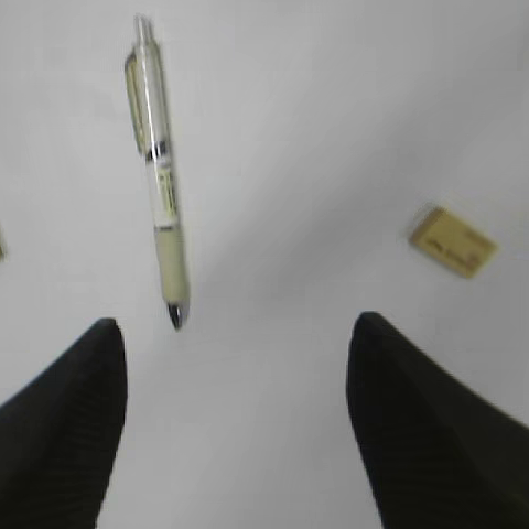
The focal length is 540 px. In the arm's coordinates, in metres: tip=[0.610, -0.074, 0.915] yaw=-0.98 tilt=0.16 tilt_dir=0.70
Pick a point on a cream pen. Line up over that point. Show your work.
Cream pen: pixel (159, 187)
Going straight down, the gripper lands at: (237, 220)
Offset right in the picture ≈ -0.035 m
Offset up in the picture ≈ 0.016 m
Picture right, in the arm's axes = (cos(yaw), sin(yaw)) = (cos(-0.98), sin(-0.98)) = (0.557, -0.830)
Picture up, in the arm's axes = (-sin(yaw), cos(yaw)) = (0.830, 0.557)
Move = offset right × picture right + offset up × picture up = -0.035 × (0.557, -0.830) + 0.016 × (0.830, 0.557) = (-0.006, 0.038) m
Target = tip + move = (0.610, -0.074) + (-0.006, 0.038) = (0.604, -0.036) m
Distance to move = √((-0.006)² + 0.038²) = 0.038 m
Already lined up (within 0.02 m)? 0.038 ≥ 0.02, so no
